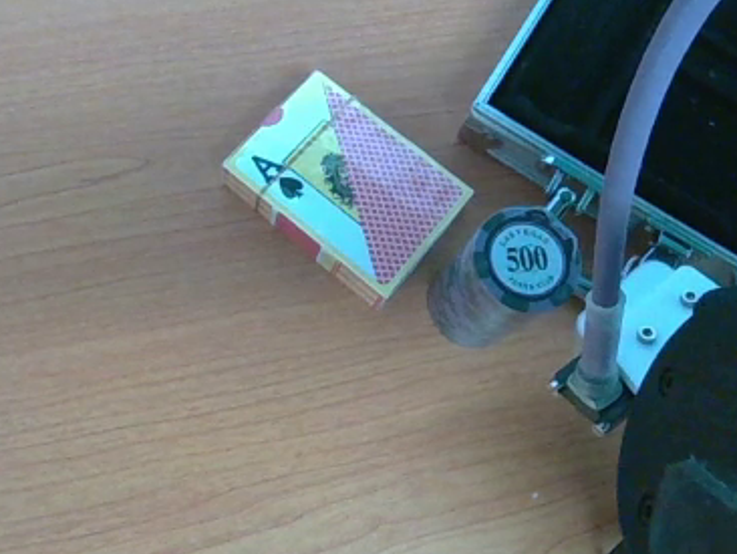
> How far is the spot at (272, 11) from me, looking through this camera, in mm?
381 millimeters
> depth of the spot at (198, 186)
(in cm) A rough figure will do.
35 centimeters
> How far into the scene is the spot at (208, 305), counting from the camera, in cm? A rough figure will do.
33 centimeters
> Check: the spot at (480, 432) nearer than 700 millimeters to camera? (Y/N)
Y
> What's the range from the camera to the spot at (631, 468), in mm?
170 millimeters
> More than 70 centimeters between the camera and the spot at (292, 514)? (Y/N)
N
